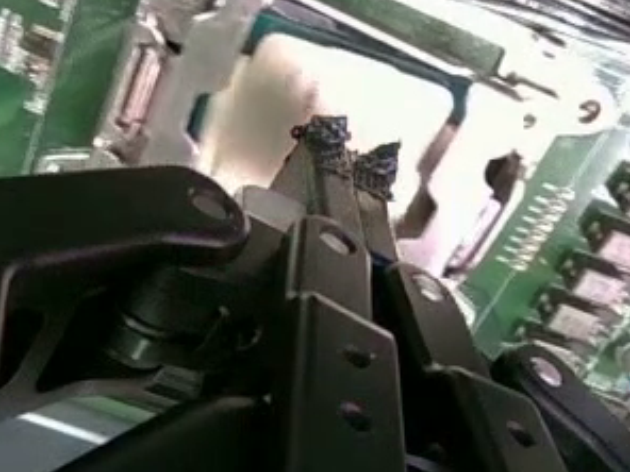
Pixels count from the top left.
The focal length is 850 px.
is pixel (305, 379) nearer to camera compared to pixel (369, 154) Yes
Give the depth of pixel (614, 383) relative to the camera. Answer in inches. 8.2 in
What's farther from the viewpoint: pixel (54, 292) or pixel (579, 343)? Pixel (579, 343)
Camera distance of pixel (420, 339)? Answer in inches. 4.4 in
What's the spatial distance between pixel (54, 292) and pixel (614, 383)? Answer in inches. 6.2 in
How far does the camera sit from pixel (482, 271)? Answer in inches. 7.5 in
How distant is pixel (420, 339) from pixel (305, 379)? Answer in inches. 1.2 in
